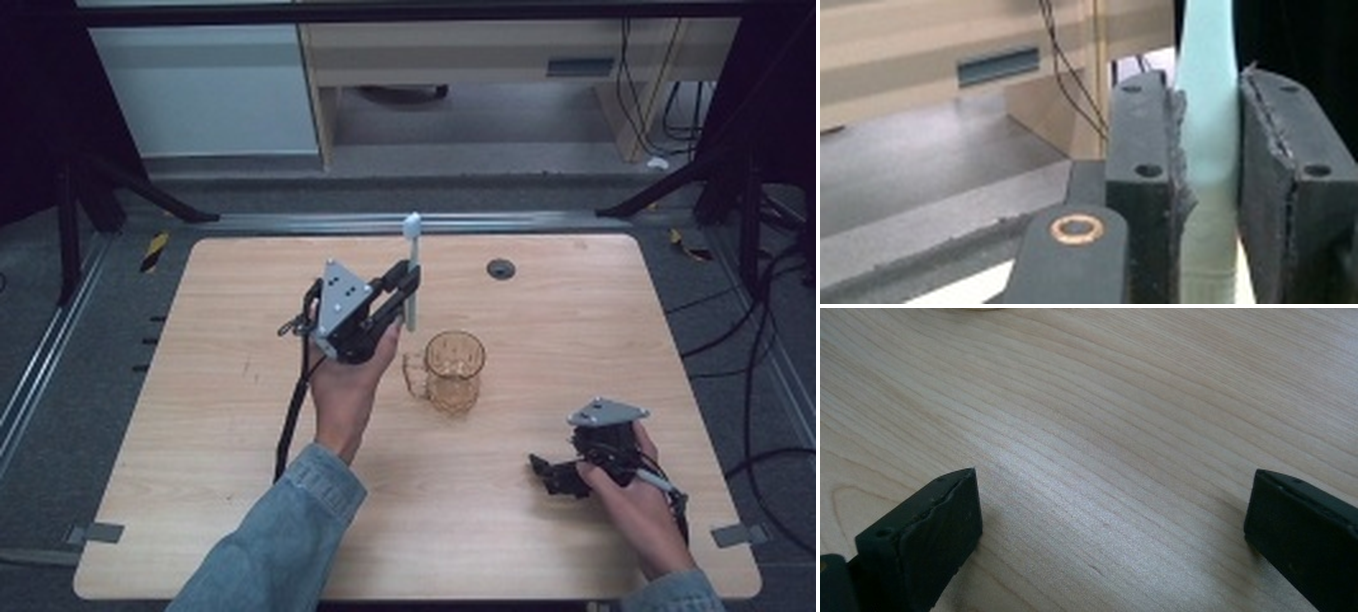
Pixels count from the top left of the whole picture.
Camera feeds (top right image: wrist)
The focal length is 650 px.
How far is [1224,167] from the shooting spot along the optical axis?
106 millimetres

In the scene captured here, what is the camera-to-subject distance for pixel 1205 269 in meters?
0.112

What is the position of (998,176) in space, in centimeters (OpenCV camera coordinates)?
(-25.6, 6.5, 191.9)

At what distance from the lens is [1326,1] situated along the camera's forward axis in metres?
1.490

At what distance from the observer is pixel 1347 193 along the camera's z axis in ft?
0.252

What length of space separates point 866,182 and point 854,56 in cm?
59.1

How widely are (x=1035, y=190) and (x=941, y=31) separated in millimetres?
535

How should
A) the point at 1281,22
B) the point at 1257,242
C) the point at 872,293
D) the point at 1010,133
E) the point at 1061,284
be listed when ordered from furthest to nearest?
the point at 1010,133, the point at 1281,22, the point at 872,293, the point at 1257,242, the point at 1061,284

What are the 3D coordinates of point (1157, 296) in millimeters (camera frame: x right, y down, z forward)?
(9, 18, 84)

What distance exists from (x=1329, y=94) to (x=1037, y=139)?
0.941m

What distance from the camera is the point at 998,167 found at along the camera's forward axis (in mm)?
1971

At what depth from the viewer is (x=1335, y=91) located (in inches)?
60.88

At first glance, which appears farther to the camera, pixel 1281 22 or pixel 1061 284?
pixel 1281 22

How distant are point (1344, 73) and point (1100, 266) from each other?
1574 mm

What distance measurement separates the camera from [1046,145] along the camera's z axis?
2.083 metres

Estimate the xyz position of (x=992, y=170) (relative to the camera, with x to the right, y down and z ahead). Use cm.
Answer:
(-27.7, 4.8, 194.6)

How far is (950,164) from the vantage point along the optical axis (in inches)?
78.68

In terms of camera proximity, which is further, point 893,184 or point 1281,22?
point 893,184

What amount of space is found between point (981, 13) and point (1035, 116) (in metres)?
0.625

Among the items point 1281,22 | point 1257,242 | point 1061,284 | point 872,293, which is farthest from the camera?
point 1281,22

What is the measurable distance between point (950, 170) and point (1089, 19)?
2.046ft

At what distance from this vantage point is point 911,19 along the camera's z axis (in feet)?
4.770
